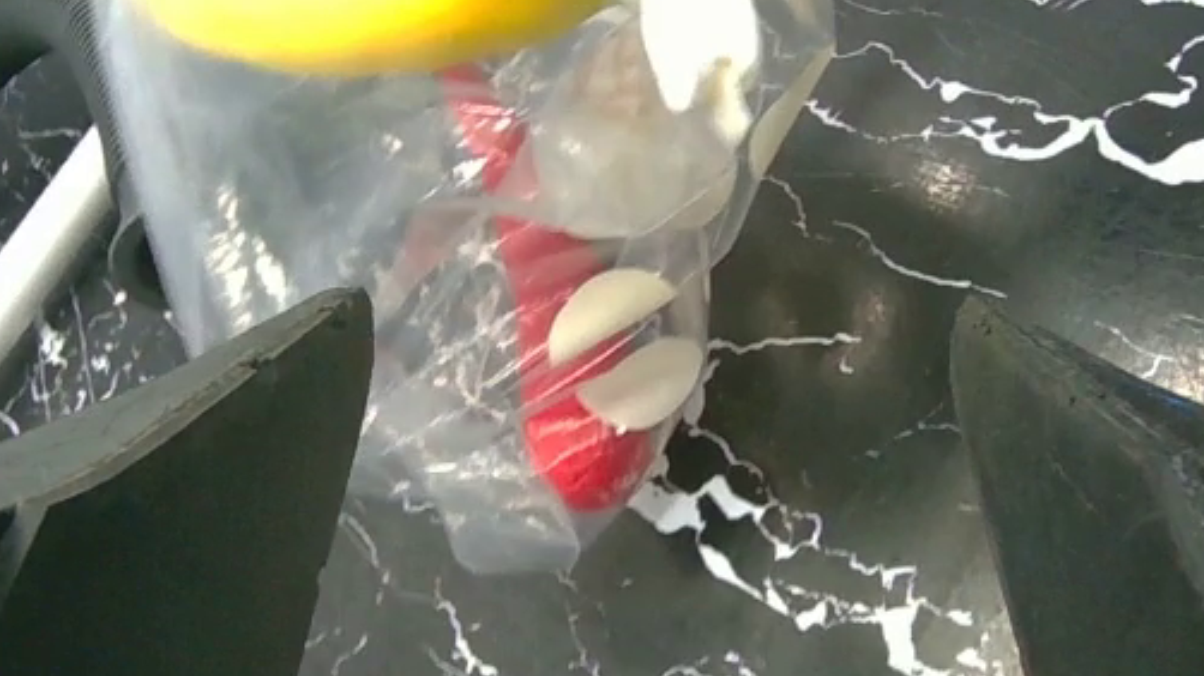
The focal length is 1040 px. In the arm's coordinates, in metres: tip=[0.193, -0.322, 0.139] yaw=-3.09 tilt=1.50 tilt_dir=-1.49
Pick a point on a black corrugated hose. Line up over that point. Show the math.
Black corrugated hose: at (10, 20)
Spot straight below the gripper: (886, 554)
Gap right in the picture ≈ -0.350 m
Gap up in the picture ≈ 0.260 m
Picture right, in the arm's axes = (cos(yaw), sin(yaw)) = (cos(-3.09), sin(-3.09)) = (-0.999, -0.052)
Picture up, in the arm's axes = (-sin(yaw), cos(yaw)) = (0.052, -0.999)
Move = gap right * picture right + gap up * picture up = -0.350 * (-0.999, -0.052) + 0.260 * (0.052, -0.999) = (0.363, -0.242) m
Target = tip + move = (0.193, -0.322) + (0.363, -0.242) = (0.556, -0.564) m
Length of the move = sqrt(0.363^2 + (-0.242)^2) = 0.436 m
Already lined up (within 0.02 m)? 0.436 >= 0.02, so no
